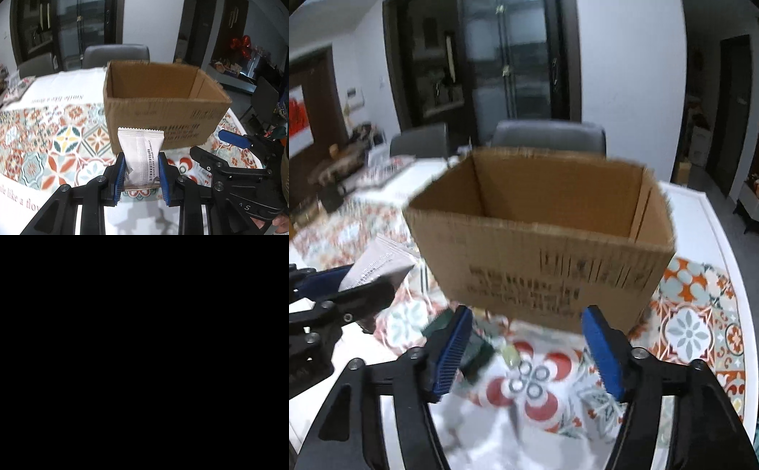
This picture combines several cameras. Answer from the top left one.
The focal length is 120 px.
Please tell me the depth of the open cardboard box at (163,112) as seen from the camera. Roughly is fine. About 18 centimeters from the camera.
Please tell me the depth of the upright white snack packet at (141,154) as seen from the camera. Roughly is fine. About 11 centimeters from the camera.
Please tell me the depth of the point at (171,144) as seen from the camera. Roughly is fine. About 26 centimeters from the camera.
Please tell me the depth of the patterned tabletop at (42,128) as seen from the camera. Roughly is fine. About 28 centimeters from the camera.
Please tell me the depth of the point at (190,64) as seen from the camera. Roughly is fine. About 296 centimeters from the camera.
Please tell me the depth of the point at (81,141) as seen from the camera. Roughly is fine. About 27 centimeters from the camera.
